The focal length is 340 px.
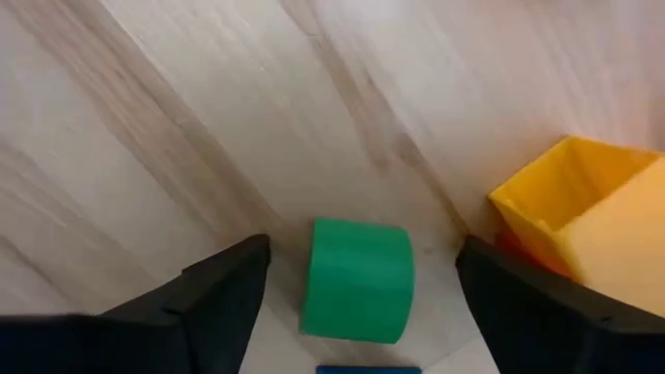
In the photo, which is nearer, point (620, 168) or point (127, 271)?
point (620, 168)

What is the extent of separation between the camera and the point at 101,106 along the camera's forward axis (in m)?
0.089

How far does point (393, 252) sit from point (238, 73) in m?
0.064

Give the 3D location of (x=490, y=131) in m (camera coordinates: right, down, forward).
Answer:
(0.047, -0.017, 0.101)

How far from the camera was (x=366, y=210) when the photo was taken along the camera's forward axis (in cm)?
10.5

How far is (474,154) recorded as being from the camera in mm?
102

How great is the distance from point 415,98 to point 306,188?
0.041 meters

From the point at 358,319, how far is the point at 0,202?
0.106 m

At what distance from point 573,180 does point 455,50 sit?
0.049 metres

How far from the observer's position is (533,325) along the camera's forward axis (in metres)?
0.072

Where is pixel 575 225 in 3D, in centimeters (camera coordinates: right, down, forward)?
(5.7, 0.9, 7.8)

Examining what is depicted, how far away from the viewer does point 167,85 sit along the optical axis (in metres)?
0.089

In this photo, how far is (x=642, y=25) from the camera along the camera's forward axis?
96mm

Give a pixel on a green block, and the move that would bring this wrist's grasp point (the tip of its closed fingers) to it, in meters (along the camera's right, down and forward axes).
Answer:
[358, 279], offset (-0.004, 0.006, -0.020)

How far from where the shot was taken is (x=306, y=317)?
3.62 inches

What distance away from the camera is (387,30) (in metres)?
0.090
